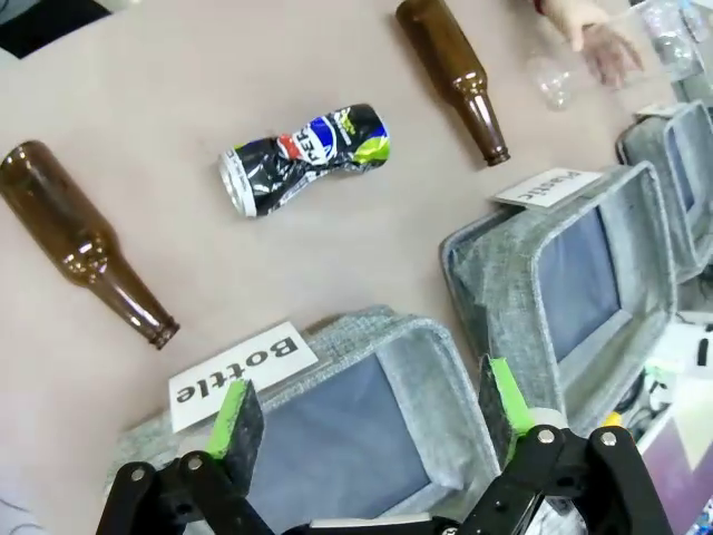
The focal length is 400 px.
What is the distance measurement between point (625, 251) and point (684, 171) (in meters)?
0.342

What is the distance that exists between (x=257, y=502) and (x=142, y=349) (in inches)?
6.55

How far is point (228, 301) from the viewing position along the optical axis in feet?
1.034

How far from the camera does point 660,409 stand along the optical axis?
2.373 ft

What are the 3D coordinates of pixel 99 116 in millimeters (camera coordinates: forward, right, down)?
(278, -219, -134)

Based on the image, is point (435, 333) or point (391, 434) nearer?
point (435, 333)

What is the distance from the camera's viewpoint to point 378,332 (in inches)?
11.35

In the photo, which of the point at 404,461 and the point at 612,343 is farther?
the point at 612,343

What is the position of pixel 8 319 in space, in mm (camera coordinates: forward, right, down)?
(246, -292, 39)

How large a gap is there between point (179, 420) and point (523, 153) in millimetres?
433

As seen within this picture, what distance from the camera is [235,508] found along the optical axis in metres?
0.076

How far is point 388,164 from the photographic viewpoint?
36.7 centimetres

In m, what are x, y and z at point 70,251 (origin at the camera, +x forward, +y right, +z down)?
(0.233, -0.200, -0.015)

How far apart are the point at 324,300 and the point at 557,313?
27.6 cm

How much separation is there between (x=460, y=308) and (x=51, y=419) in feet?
1.287

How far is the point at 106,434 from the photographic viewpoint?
0.899 feet

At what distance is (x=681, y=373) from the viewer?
63.0 centimetres

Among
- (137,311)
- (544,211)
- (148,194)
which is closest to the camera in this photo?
(137,311)

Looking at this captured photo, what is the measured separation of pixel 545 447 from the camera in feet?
0.285

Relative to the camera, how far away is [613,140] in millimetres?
497

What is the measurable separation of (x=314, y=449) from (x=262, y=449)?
47mm

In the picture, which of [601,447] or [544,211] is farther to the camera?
[544,211]

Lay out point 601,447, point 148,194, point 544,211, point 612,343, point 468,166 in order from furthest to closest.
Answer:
point 612,343, point 468,166, point 544,211, point 148,194, point 601,447
